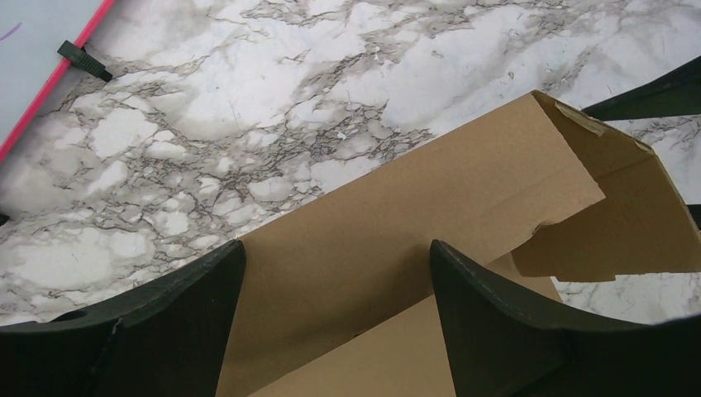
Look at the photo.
Between the box at pixel column 534, row 188 and the black clip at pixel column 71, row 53, the object the gripper's fingertips would have to travel a shorter distance to reach is the box.
To place the box at pixel column 534, row 188 at the whiteboard at pixel column 40, row 22, the robot would have to move it horizontally to the left in the image.
the depth move for the whiteboard at pixel column 40, row 22 to reach the box at pixel column 534, row 188, relative to the camera, is closer
The whiteboard at pixel column 40, row 22 is the target; the vertical direction the box at pixel column 534, row 188 needs to travel in the image is up.
